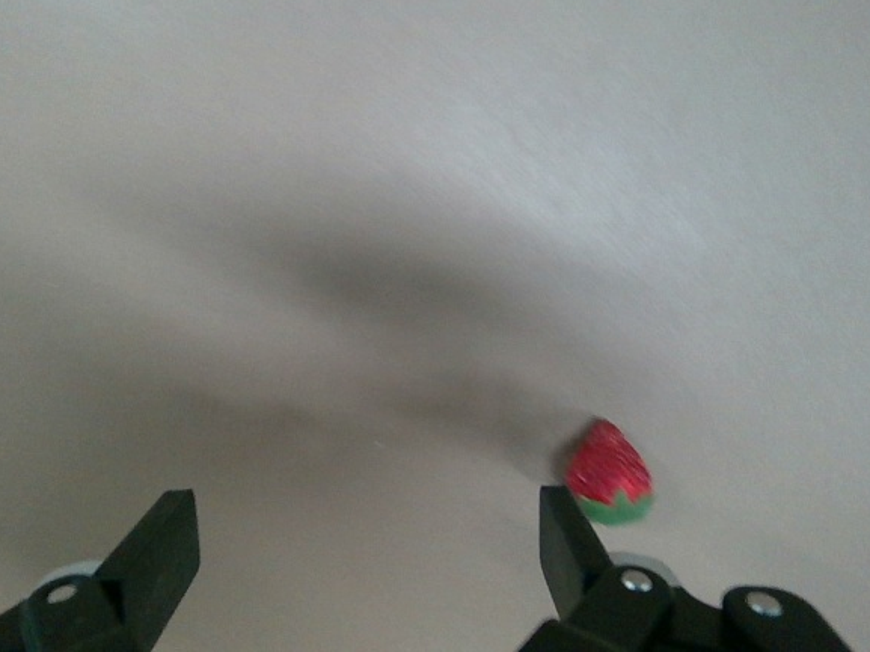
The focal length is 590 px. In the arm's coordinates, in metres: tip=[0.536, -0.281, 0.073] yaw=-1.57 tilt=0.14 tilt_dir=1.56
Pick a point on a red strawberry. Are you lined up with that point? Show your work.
Red strawberry: pixel (609, 479)
Spot straight below the gripper: (407, 411)
Offset right in the picture ≈ 0.078 m
Offset up in the picture ≈ -0.017 m
Picture right, in the arm's axes = (cos(yaw), sin(yaw)) = (cos(-1.57), sin(-1.57)) = (0.001, -1.000)
Picture up, in the arm's axes = (-sin(yaw), cos(yaw)) = (1.000, 0.001)
Move = offset right * picture right + offset up * picture up = 0.078 * (0.001, -1.000) + (-0.017) * (1.000, 0.001) = (-0.017, -0.078) m
Goal = tip + move = (0.536, -0.281) + (-0.017, -0.078) = (0.519, -0.359) m
Distance to move = sqrt((-0.017)^2 + (-0.078)^2) = 0.080 m
Lined up (within 0.02 m)? 0.080 >= 0.02, so no
